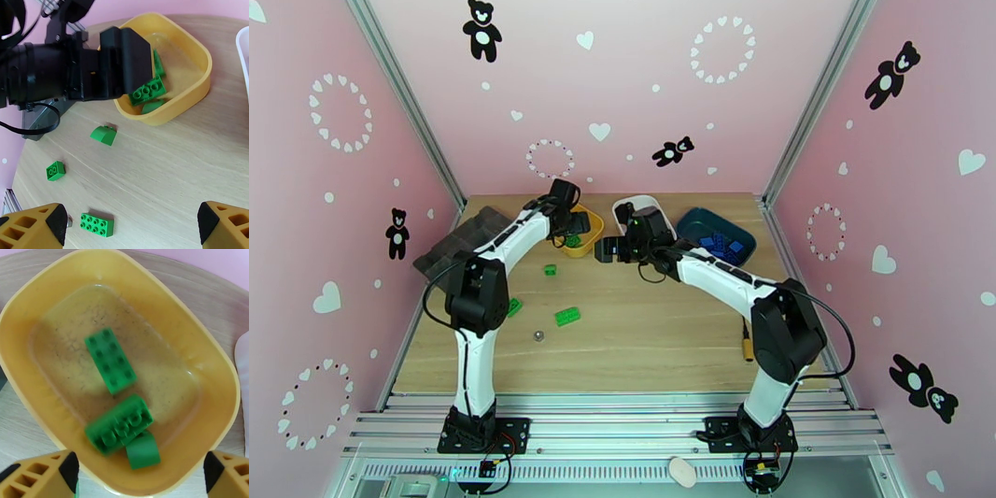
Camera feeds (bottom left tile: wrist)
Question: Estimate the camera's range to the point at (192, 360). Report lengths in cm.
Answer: 18.5 cm.

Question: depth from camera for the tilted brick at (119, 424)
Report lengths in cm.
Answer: 15.8 cm.

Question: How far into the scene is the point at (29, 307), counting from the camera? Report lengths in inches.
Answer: 6.3 in.

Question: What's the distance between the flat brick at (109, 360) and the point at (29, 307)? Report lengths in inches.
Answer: 4.5 in.

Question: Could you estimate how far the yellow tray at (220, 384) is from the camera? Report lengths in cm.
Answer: 15.9 cm.

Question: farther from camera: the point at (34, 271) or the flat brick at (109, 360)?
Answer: The point at (34, 271).

